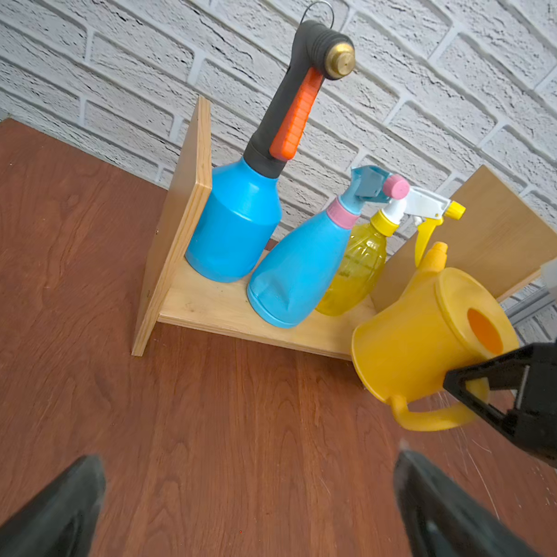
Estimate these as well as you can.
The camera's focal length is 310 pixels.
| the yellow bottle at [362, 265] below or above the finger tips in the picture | above |
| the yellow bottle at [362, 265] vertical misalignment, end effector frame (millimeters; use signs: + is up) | -62 |
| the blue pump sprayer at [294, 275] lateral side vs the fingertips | right |
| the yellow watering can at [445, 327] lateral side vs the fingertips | right |
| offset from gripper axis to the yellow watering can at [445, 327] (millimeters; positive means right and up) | [165, -61] |
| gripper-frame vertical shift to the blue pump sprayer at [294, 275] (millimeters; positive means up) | -52 |
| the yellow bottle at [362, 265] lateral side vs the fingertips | right |
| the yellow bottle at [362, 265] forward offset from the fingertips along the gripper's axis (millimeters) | 287 |
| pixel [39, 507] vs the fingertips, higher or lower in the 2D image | lower |
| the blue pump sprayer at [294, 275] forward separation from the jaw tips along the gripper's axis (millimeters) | 240 |
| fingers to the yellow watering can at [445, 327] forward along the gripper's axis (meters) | 0.160 |
